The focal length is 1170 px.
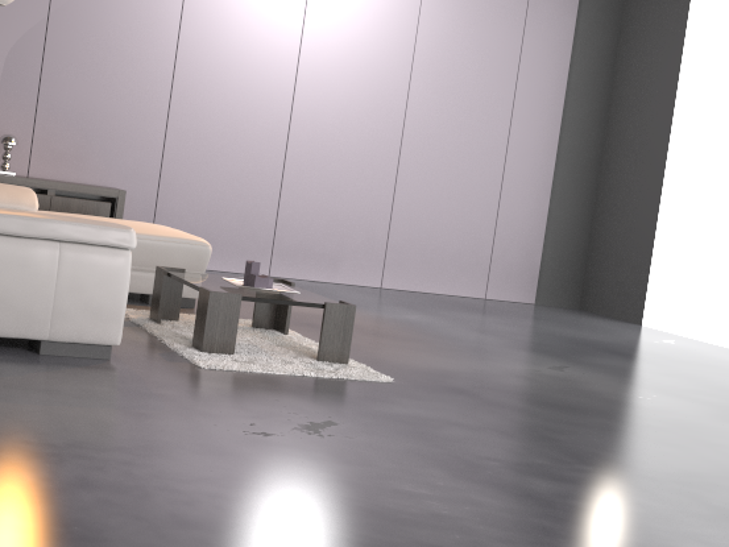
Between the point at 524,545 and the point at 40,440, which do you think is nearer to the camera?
the point at 524,545

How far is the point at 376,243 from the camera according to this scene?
9.68 m

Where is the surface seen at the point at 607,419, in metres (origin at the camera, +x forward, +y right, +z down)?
(4.96, 0.99, 0.60)

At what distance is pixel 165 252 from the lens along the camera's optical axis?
6.44 metres

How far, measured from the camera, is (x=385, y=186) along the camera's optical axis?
9644 millimetres

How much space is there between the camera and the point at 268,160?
9183 millimetres

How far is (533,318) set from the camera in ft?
29.7

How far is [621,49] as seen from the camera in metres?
10.4

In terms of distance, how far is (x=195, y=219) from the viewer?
29.5 ft

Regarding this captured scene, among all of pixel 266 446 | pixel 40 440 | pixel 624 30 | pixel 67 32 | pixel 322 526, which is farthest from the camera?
pixel 624 30

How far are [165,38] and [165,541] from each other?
22.0 feet

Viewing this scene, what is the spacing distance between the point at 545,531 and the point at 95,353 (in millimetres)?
2126

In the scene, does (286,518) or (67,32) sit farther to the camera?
(67,32)

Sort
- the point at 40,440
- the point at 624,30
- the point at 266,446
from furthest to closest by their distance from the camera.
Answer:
the point at 624,30 → the point at 266,446 → the point at 40,440

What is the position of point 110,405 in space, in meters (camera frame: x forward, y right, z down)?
(3.76, -0.83, 0.43)

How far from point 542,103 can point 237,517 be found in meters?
7.88

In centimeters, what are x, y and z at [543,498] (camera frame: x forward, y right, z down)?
(344, 51, 64)

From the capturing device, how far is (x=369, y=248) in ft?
31.7

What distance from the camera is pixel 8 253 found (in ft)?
14.2

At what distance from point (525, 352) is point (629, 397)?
1197mm

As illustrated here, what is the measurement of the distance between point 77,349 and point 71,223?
502mm

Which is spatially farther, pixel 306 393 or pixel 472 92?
pixel 472 92

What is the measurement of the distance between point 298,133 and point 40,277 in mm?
5063
